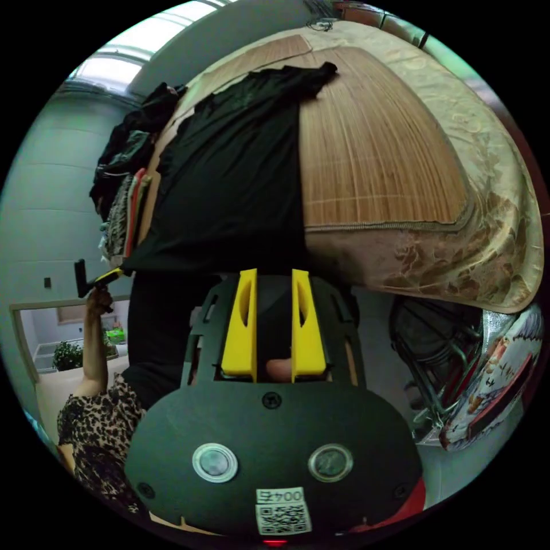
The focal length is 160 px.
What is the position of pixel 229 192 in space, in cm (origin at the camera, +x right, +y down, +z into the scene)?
(-9.8, -17.8, 29.6)

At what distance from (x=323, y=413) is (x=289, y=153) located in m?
0.334

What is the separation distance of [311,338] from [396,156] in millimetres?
281

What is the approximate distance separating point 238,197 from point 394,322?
0.741 meters

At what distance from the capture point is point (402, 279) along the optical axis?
0.742 feet

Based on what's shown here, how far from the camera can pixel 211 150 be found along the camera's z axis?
1.105 ft

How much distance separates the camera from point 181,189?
1.286 ft

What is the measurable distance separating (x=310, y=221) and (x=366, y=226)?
0.268 feet

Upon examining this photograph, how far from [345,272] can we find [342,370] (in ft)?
0.783

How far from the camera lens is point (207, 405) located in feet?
0.134

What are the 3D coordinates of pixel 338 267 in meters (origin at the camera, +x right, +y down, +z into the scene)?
(0.107, -0.019, 0.264)

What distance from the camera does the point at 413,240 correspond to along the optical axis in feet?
0.551

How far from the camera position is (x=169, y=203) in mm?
422

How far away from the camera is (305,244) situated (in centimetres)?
24.3

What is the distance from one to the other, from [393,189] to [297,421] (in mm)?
260

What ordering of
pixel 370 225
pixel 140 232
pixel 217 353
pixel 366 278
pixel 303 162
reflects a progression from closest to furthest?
1. pixel 217 353
2. pixel 370 225
3. pixel 303 162
4. pixel 366 278
5. pixel 140 232

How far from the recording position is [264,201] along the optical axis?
257 mm

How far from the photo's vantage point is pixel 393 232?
174 millimetres

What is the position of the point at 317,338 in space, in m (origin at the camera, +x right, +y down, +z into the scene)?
(0.019, 0.028, 0.070)

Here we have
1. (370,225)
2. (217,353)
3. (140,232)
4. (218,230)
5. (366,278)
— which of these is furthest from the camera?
(140,232)

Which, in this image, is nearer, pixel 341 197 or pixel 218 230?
pixel 341 197

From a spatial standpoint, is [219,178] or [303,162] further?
[219,178]

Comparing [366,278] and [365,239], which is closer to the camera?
[365,239]
